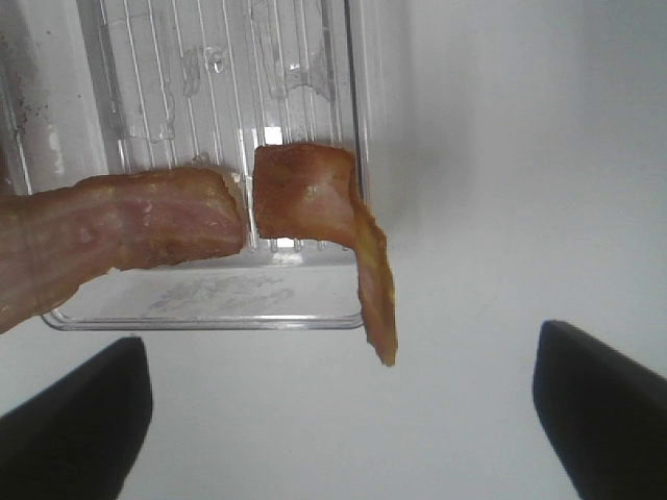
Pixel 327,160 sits 21 centimeters from the camera.
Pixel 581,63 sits 19 centimeters from the camera.
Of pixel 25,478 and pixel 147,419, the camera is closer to pixel 25,478.
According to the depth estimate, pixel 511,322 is 23 centimeters from the camera.
